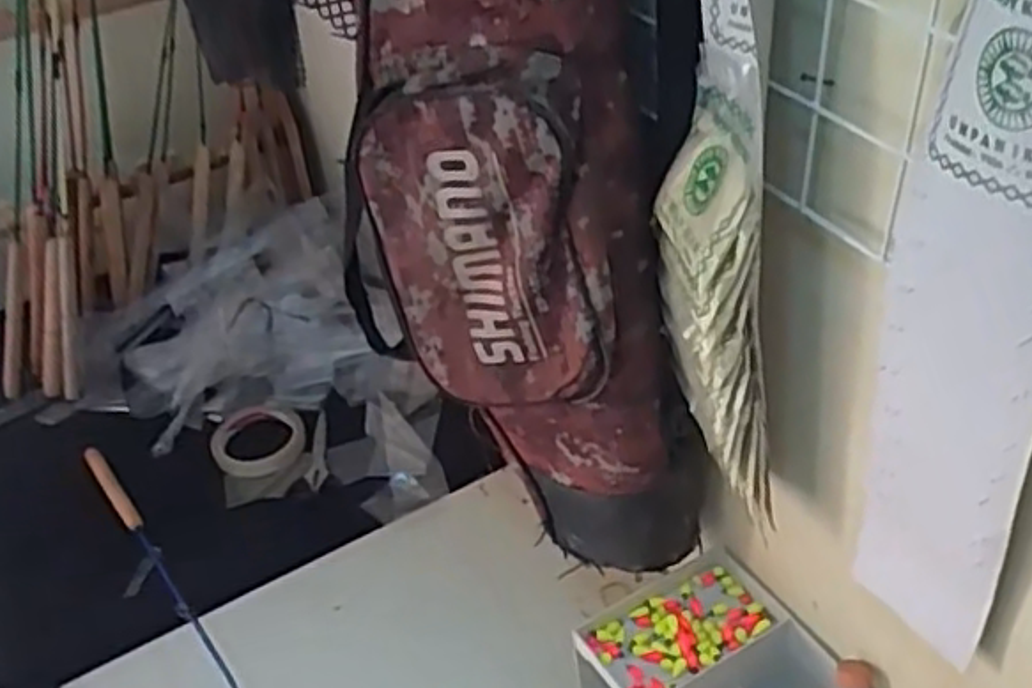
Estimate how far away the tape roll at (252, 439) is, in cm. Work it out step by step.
Endpoints: (209, 444), (307, 444)
Physical size ~ 10.2 cm
Size in the image = 307 - 209 = 98 px
Focal length ~ 1000 px
Distance = focal length * physical size / size in the image = 1000 * 10.2 / 98 = 104.1 cm
